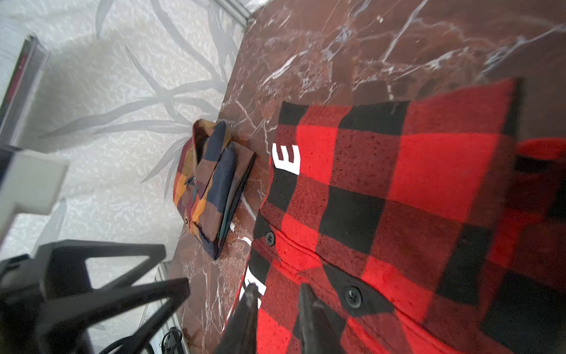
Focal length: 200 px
[request] So how far away from us is point (386, 141) in this picture?
A) 5 in
B) 2 in
[reply] A
[request] How far does the camera sit from point (351, 79)?
A) 15 in
B) 10 in
[reply] B
[request] Measure the straight-line distance from point (357, 146) to point (368, 36).
A) 22 in
B) 13 in
C) 7 in
[reply] C
[request] Can you tell how far point (206, 150) is from the camera?
A) 8 in
B) 33 in
C) 16 in
D) 4 in
[reply] C
[request] At what distance from the camera does point (136, 88) appear?
A) 19 in
B) 7 in
C) 11 in
D) 32 in
[reply] A
[request] Report the depth value at point (95, 122).
A) 18 in
B) 9 in
C) 5 in
[reply] A
[request] Compare the depth of point (368, 36) and point (357, 146). Which is farther?
A) point (368, 36)
B) point (357, 146)
[reply] A
